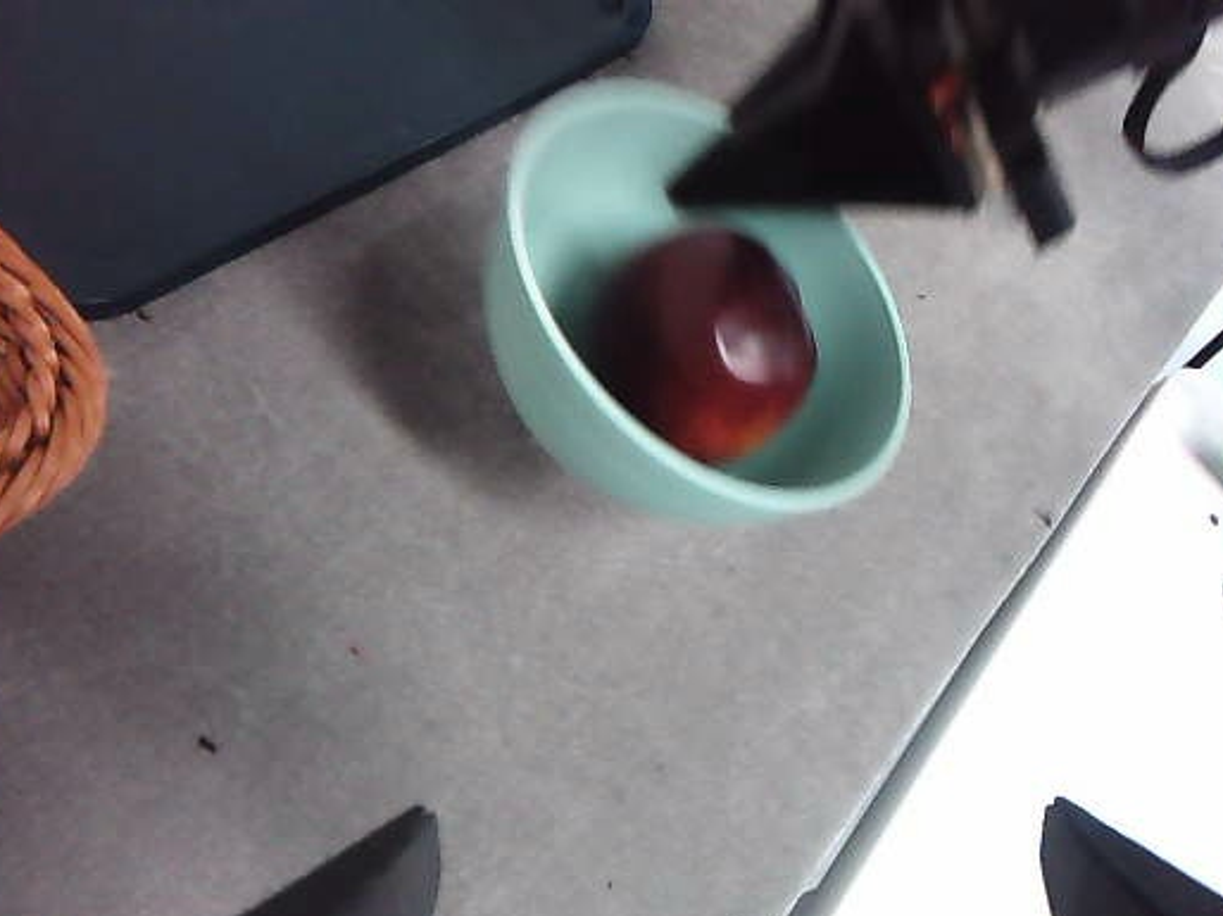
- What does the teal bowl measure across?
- I'd estimate 12.3 centimetres.
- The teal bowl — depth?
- Roughly 29.8 centimetres from the viewpoint.
